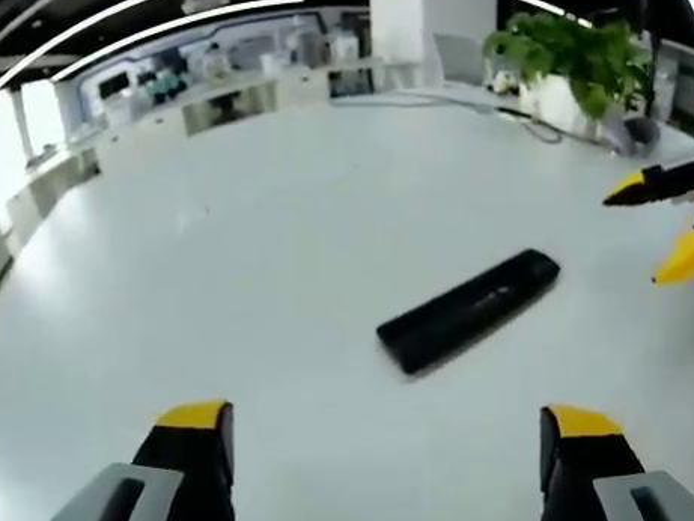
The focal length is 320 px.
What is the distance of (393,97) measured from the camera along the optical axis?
873 mm

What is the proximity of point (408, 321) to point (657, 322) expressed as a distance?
20.4cm

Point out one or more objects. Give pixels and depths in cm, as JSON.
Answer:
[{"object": "black remote control", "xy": [468, 307], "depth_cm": 19.6}, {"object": "white bench", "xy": [268, 237], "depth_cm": 31.1}]

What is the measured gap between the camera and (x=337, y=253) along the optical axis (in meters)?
0.278

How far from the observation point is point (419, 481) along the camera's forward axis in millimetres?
126

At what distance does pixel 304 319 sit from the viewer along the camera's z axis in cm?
22.1

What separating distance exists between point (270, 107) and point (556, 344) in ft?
9.594

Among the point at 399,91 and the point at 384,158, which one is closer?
the point at 384,158

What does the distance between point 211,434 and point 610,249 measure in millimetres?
338

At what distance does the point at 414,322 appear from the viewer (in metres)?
0.194

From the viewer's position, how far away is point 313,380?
18.2 cm

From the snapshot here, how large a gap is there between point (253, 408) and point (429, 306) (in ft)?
0.423

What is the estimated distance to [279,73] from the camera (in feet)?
8.300

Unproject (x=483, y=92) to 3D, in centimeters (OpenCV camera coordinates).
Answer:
(46.4, -59.1, 93.5)

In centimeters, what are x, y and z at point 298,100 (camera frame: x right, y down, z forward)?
(-43.6, -132.2, 241.7)

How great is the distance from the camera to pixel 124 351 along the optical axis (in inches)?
8.22

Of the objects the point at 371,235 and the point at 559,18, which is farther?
the point at 559,18

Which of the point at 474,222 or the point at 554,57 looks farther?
the point at 554,57
